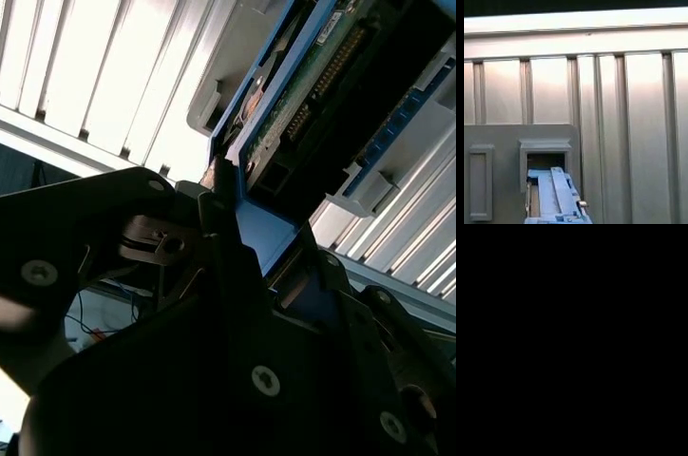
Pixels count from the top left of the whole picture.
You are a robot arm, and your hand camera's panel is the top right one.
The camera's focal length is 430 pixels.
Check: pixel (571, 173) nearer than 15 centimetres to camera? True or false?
False
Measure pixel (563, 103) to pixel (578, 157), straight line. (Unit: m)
About 0.046 metres.
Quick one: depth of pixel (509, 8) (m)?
Roughly 1.126 metres.
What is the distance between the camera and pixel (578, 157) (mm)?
Maybe 353 millimetres.
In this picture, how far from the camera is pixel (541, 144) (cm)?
Somewhere near 32.9 centimetres.
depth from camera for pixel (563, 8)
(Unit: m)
That's 1.137 metres.
